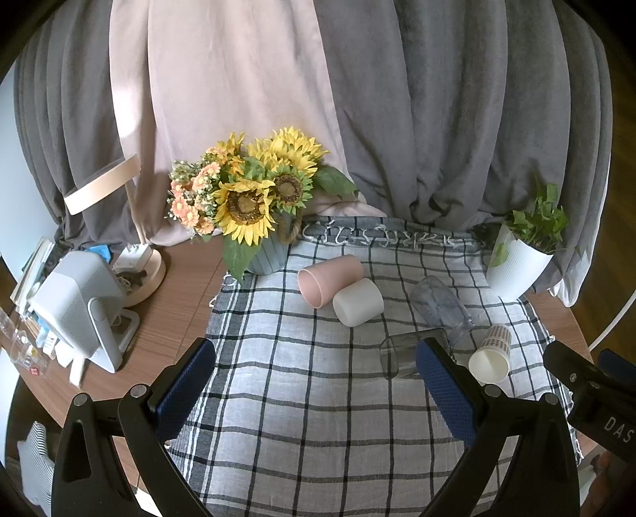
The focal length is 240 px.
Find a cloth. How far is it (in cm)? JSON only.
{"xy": [297, 422], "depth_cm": 28.6}
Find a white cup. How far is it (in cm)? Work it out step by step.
Location: (358, 302)
Opposite edges: (349, 286), (367, 320)
Apparent size = sqrt((367 - 349)^2 + (320 - 286)^2) = 38 px
Physical size: about 6.3 cm
Distance = focal length * physical size / apparent size = 240 * 6.3 / 38 = 39.8 cm
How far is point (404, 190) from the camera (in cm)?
48.2
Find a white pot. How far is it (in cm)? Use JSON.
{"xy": [517, 264], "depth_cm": 36.3}
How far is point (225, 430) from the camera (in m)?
0.271
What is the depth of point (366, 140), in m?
0.447
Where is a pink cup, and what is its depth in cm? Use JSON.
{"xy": [321, 280], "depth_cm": 39.2}
